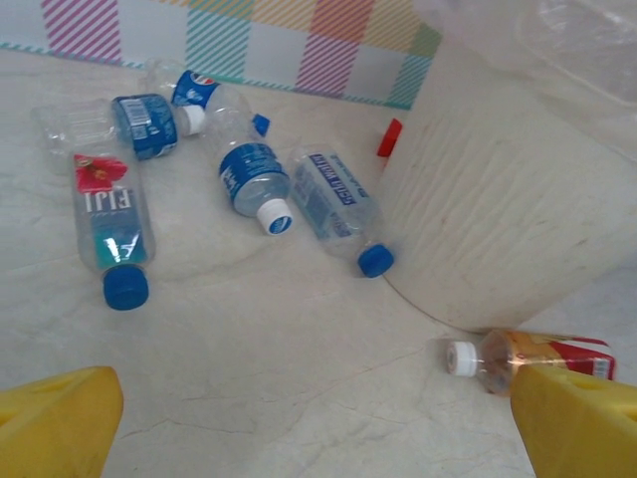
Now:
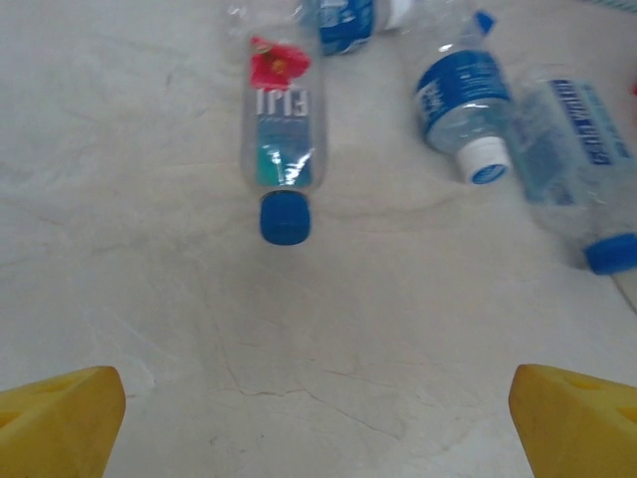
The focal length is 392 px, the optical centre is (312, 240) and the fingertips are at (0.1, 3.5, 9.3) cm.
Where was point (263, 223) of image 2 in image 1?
[106, 295]
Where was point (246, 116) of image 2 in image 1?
[78, 215]
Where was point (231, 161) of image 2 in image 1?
[71, 255]
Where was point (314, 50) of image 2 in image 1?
[129, 158]
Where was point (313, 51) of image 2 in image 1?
[128, 159]
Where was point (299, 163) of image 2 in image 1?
[130, 244]
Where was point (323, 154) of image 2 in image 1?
[151, 234]
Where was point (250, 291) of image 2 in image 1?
[106, 355]
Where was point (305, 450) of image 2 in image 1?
[176, 467]
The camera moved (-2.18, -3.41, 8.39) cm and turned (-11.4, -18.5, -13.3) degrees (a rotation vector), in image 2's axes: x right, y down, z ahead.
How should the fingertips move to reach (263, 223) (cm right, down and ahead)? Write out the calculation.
In image 1: (106, 295)
Lens distortion: small
With the camera's turn undone = (106, 295) rotated by (11.4, 18.5, 13.3) degrees = (250, 185)
Parallax in y = 185 - 223 = -38 px
Pixels from centre = 185 - 240 = -55 px
Depth = (focal length * move down - pixels from centre * move ahead) / parallax = (392 * (-3.41) - (-55) * 8.39) / (-38) = (-1336.72 - (-461.45)) / (-38) = -875.27 / (-38) = 23.0 cm
Right of the camera = (x - centre x) * depth / focal length = (263 - 312) * 23.0 / 392 = -2.9 cm
Down from the camera = (y - centre y) * depth / focal length = (223 - 240) * 23.0 / 392 = -1.0 cm
From the fingertips = (right, down, depth) - fingertips = (-2.9, -1.0, 23.0) - (0.1, 3.5, 9.3) = (-3.0, -4.5, 13.7) cm
Between the fingers? no
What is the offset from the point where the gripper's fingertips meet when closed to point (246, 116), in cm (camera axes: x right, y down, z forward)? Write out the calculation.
In image 1: (78, 215)
Lens distortion: small
With the camera's turn undone = (78, 215) rotated by (11.4, 18.5, 13.3) degrees = (239, 107)
Parallax in y = 107 - 116 = -9 px, too small to triangulate
Depth by eye: about 24.0 cm
Right of the camera = (x - centre x) * depth / focal length = (246 - 312) * 24.0 / 392 = -4.0 cm
Down from the camera = (y - centre y) * depth / focal length = (116 - 240) * 24.0 / 392 = -7.6 cm
From the fingertips = (right, down, depth) - fingertips = (-4.0, -7.6, 24.0) - (0.1, 3.5, 9.3) = (-4.1, -11.1, 14.7) cm
Between the fingers? no
